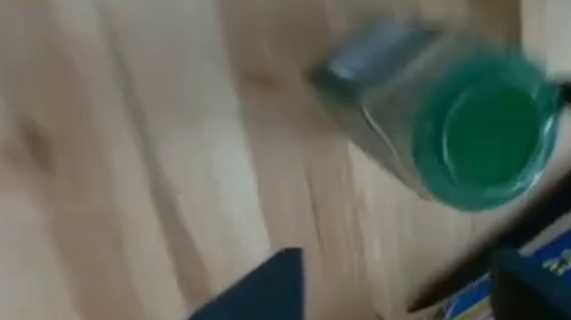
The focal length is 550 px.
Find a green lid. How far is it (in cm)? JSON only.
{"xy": [485, 115], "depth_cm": 14.4}
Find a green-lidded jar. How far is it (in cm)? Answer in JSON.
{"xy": [442, 100], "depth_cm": 14.3}
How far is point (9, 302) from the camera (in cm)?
22.6
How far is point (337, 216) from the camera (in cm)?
26.1
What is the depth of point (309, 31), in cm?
23.0
